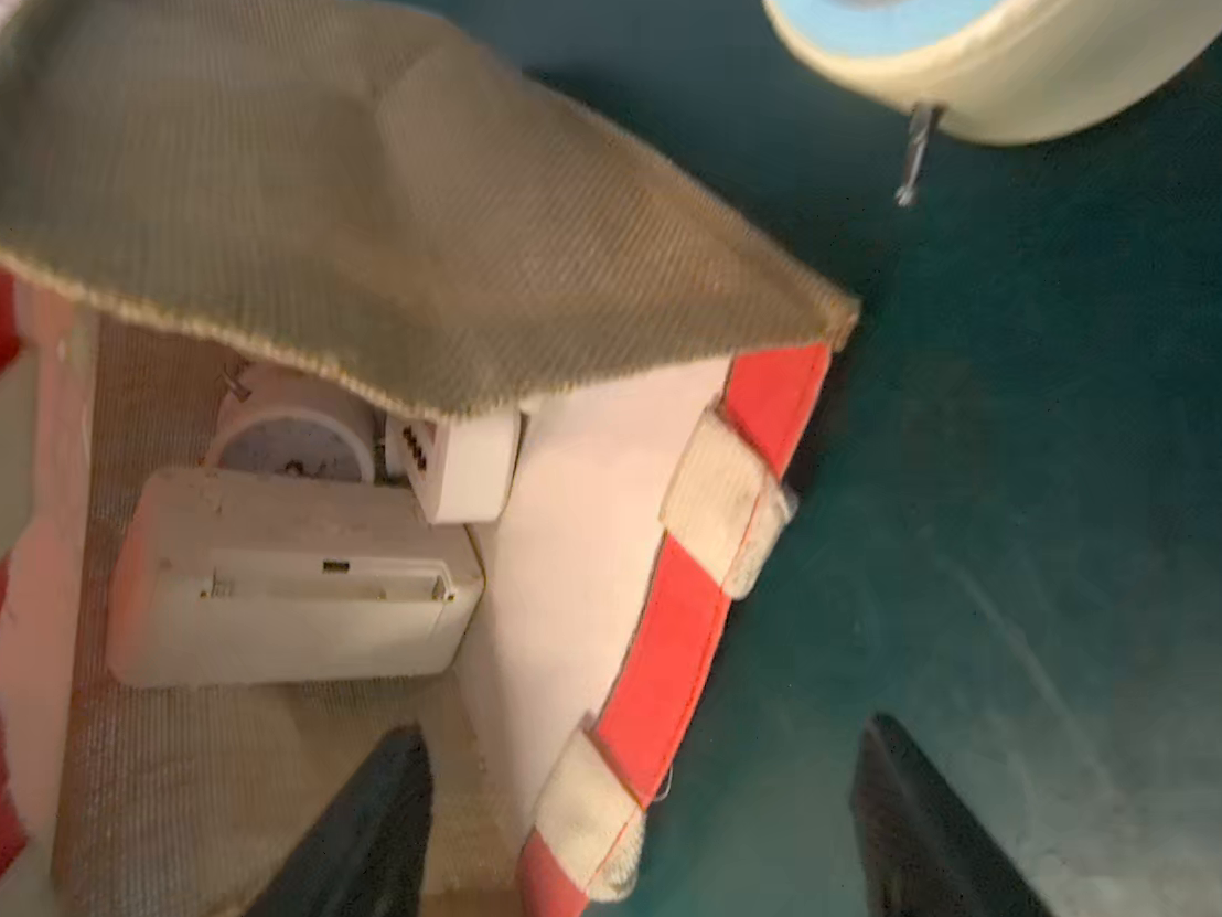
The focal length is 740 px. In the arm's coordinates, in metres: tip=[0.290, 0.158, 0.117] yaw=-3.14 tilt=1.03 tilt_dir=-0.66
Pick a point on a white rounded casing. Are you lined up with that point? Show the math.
White rounded casing: at (1129, 0)
Where the gripper would land if it went straight down: (1022, 654)
Error right in the image ≈ 0.037 m
Error up in the image ≈ 0.110 m
Image right, in the arm's axes = (cos(yaw), sin(yaw)) = (cos(-3.14), sin(-3.14)) = (-1.000, -0.002)
Image up, in the arm's axes = (-sin(yaw), cos(yaw)) = (0.002, -1.000)
Move = error right * image right + error up * image up = 0.037 * (-1.000, -0.002) + 0.110 * (0.002, -1.000) = (-0.037, -0.110) m
Goal = tip + move = (0.290, 0.158) + (-0.037, -0.110) = (0.253, 0.048) m
Length of the move = sqrt((-0.037)^2 + (-0.110)^2) = 0.116 m
Lined up (within 0.02 m)? 0.116 >= 0.02, so no
